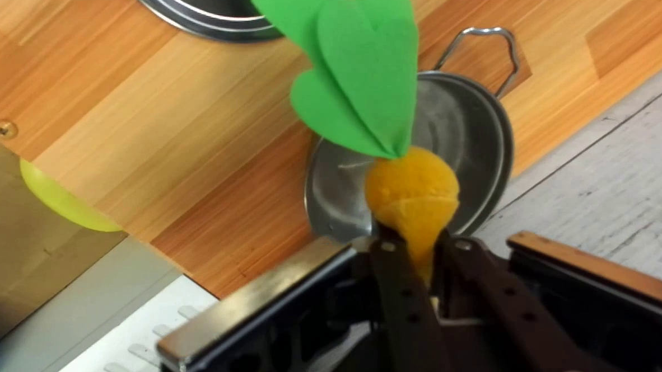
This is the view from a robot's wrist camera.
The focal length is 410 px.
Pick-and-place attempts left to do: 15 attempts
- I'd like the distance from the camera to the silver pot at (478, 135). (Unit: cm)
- about 19.6 cm
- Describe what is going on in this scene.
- A black gripper is holding a soft toy that looks like a carrot, orange with green leaves. Below it is a metal pan on a wood-patterned surface, and part of another round metal item shows at the top. A yellow-green curved object and a pale slotted surface can be seen towards the left.
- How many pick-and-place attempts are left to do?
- There are 15 attempts left to do.
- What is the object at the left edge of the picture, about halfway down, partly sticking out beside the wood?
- It is a smooth yellow-green thing with a curved edge, but too little of it shows to say what it is.
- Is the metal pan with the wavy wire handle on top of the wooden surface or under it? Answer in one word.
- On
